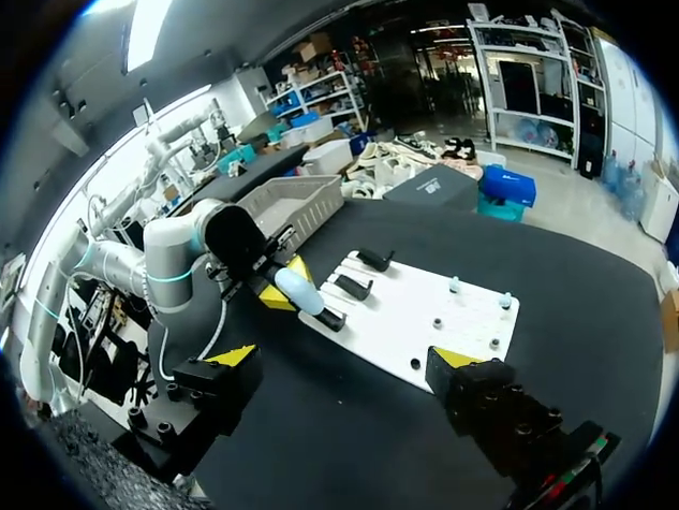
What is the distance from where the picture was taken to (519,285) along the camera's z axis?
0.828 feet

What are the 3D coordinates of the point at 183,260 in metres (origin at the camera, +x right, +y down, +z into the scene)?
(-0.282, 0.006, 0.341)

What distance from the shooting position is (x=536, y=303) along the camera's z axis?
0.221 meters

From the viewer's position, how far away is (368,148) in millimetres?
1123

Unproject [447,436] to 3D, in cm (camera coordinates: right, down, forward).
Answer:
(11.4, 19.0, 16.1)

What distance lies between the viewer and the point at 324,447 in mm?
195

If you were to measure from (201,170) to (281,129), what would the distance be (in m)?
1.492

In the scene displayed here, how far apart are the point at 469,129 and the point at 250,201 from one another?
12.103 ft

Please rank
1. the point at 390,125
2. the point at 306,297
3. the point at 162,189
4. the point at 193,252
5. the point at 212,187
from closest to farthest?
the point at 306,297 → the point at 193,252 → the point at 212,187 → the point at 162,189 → the point at 390,125

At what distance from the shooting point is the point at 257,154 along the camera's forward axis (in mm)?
3323

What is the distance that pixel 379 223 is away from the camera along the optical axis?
18.54 inches

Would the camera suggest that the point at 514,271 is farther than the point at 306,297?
Yes

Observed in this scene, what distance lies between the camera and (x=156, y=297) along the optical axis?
12.47 inches

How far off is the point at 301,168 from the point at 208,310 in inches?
53.08

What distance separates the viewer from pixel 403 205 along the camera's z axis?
0.492 meters

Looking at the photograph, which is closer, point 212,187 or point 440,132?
point 212,187

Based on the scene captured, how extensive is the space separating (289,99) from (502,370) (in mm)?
5133

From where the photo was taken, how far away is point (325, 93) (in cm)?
326.0

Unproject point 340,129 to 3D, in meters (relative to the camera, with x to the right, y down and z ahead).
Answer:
(0.007, -1.933, 3.099)

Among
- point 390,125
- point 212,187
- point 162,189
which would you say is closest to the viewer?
point 212,187

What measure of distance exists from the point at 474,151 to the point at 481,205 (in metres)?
0.323

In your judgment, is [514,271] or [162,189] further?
[162,189]

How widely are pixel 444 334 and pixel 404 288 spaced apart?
0.094m
